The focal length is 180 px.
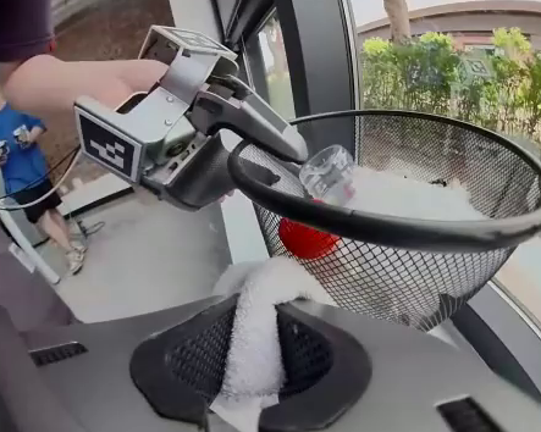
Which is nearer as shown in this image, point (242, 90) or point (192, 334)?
point (192, 334)

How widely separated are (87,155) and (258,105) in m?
0.138

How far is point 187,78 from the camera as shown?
9.4 cm

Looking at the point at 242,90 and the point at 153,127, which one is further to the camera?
the point at 242,90

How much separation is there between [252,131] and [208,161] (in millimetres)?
43

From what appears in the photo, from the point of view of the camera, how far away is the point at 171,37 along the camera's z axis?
9.2 cm

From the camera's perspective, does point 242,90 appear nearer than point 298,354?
No

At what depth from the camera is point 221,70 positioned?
4.75 inches

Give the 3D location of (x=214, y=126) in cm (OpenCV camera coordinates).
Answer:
(-4.4, -7.2, 13.3)

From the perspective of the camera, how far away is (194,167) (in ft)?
0.441

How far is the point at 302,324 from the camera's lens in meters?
0.074

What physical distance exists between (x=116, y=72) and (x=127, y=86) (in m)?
0.015

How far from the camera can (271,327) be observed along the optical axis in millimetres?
87

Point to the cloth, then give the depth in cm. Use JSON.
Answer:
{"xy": [258, 311], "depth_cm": 8.9}

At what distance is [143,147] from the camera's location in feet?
0.281

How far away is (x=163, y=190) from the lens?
0.128 metres

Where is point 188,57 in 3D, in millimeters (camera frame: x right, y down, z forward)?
(-54, -109, 94)

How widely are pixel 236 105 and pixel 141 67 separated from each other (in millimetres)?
78
